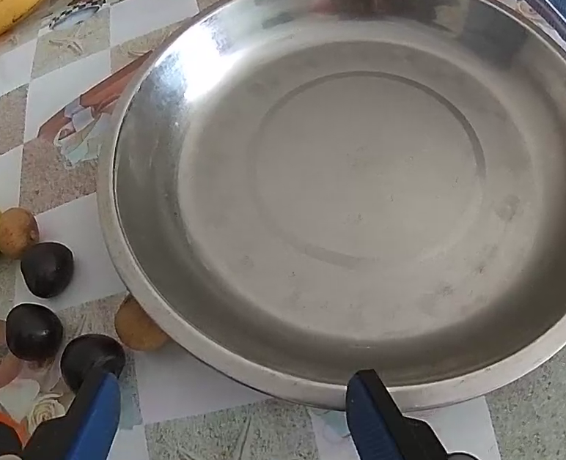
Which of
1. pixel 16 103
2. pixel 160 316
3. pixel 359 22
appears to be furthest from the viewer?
pixel 16 103

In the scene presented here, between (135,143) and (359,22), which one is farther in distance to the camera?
(359,22)

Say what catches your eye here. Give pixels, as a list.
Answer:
- plum [91,357]

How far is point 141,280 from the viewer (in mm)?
154

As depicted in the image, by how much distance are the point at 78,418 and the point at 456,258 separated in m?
0.151

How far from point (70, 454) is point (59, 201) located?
180 mm

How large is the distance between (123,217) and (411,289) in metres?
0.118

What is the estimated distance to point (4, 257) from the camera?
0.691 feet

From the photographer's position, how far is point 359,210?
0.632 ft

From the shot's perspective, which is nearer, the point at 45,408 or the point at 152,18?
the point at 45,408

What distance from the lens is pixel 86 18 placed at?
30.1 cm

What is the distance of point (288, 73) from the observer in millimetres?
235

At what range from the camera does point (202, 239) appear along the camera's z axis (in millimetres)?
193

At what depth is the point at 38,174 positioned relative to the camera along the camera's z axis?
9.17 inches

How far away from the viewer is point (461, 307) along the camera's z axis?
16.6 centimetres

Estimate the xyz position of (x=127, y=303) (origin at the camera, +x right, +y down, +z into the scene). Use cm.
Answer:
(-6.1, 2.9, 16.7)

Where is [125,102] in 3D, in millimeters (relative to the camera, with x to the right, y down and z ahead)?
(-74, -62, 201)

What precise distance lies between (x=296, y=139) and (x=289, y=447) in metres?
0.138
